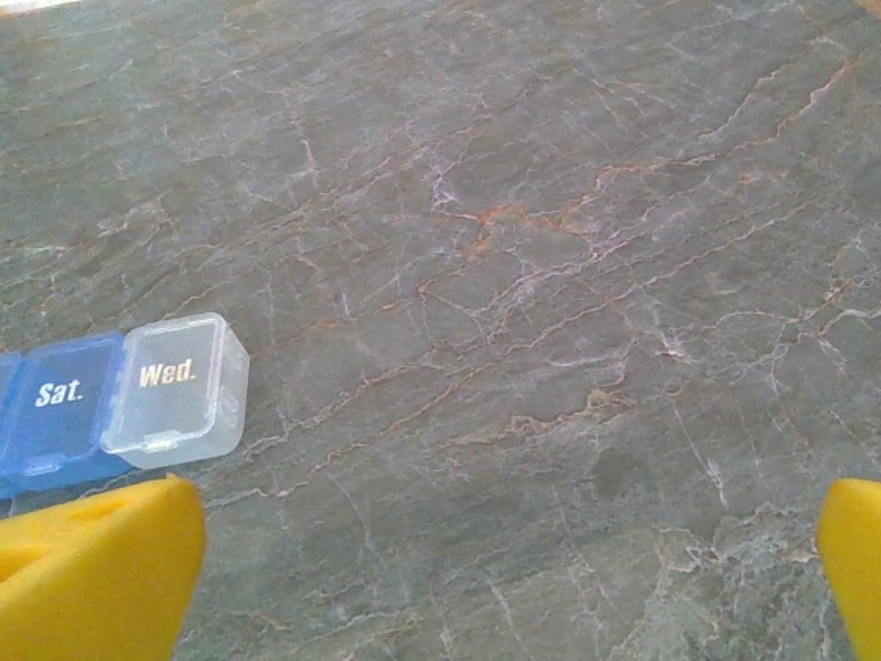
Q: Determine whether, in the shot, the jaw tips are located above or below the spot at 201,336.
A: below
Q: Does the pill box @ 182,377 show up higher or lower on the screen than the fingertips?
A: higher
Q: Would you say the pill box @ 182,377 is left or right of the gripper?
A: left
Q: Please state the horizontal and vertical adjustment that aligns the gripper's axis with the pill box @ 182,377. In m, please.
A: 0.088 m left and 0.023 m down
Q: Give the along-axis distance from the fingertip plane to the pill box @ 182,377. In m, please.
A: about 0.068 m
